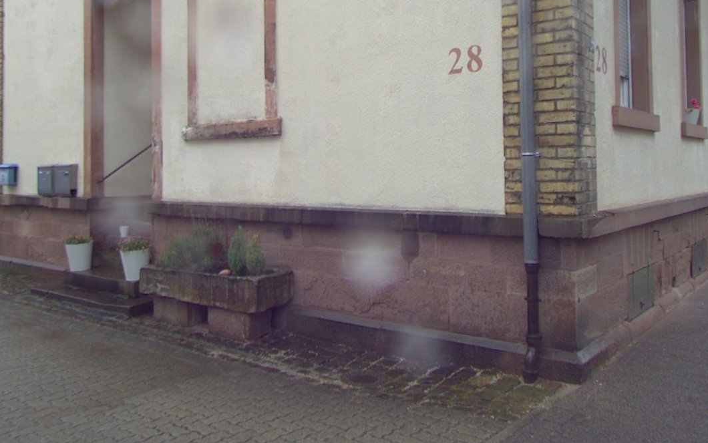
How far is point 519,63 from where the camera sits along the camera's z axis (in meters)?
5.01

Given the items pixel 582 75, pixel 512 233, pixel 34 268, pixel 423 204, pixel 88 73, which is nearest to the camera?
pixel 582 75

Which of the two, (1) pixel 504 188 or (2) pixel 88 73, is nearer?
(1) pixel 504 188

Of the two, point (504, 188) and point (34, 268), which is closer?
point (504, 188)

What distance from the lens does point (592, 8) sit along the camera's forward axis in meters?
5.01

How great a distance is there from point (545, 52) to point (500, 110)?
0.53 m

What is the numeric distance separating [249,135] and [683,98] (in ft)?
16.5

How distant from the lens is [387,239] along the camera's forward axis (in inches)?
228

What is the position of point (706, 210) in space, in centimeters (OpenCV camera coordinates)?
(434, -17, 872)

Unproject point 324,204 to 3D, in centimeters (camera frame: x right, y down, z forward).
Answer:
(-28, -15, 613)

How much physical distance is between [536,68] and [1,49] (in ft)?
27.8

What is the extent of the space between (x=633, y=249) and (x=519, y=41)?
7.17ft

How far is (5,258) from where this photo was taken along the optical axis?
9799 millimetres

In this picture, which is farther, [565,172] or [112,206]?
[112,206]

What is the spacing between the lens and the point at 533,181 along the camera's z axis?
4.91 metres

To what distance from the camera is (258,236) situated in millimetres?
6667

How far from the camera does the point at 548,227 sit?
16.2 ft

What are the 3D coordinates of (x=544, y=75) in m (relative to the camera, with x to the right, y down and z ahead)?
(1.38, -1.03, 4.90)

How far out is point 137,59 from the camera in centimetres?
893

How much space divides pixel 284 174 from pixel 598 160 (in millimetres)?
2828

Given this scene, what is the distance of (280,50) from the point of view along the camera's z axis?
640cm

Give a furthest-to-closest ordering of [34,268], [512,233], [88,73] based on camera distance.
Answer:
[34,268], [88,73], [512,233]

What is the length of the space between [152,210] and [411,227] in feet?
11.3
